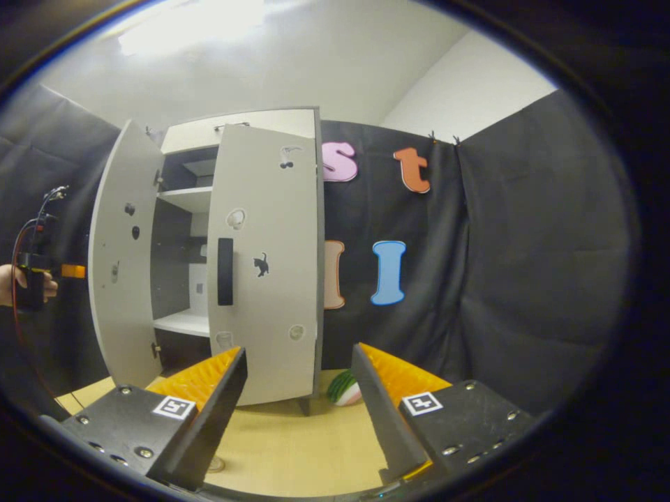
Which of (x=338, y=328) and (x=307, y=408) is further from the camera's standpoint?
(x=338, y=328)

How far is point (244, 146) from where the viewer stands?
16.79 inches

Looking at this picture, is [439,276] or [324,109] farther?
[324,109]

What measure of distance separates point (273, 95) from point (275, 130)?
73.26 inches

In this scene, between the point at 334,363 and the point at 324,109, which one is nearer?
the point at 334,363

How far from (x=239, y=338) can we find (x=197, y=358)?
317 millimetres

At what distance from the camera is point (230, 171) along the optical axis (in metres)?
0.41

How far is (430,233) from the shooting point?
1.00 metres

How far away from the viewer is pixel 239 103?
5.656 feet

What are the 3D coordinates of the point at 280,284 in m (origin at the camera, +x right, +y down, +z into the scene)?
(-0.120, 0.085, 0.485)

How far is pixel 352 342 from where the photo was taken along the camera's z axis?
921 millimetres

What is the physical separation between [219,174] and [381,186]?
732mm

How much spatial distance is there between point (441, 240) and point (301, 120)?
83.1 centimetres

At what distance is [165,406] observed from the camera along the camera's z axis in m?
0.05

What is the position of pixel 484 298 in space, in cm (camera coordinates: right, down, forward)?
(72.3, 24.0, 87.5)

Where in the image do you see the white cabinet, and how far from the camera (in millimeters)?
(240, 125), 414 millimeters

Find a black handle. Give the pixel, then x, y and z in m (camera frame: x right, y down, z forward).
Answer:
(224,272), at (-0.218, 0.048, 0.402)

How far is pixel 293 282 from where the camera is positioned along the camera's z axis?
50.5 centimetres

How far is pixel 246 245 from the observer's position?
0.44 metres
